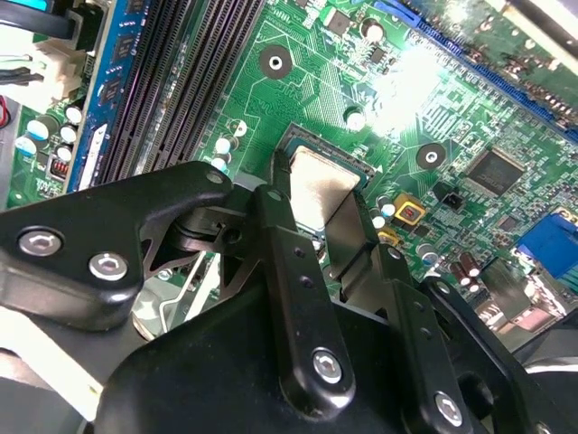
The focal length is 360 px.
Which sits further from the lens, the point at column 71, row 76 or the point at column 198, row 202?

the point at column 71, row 76

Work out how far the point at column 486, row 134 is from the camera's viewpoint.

around 14.6cm

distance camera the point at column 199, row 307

around 16.4cm

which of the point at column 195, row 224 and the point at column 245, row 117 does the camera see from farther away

the point at column 245, row 117

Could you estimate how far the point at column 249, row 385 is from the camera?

around 6.1cm

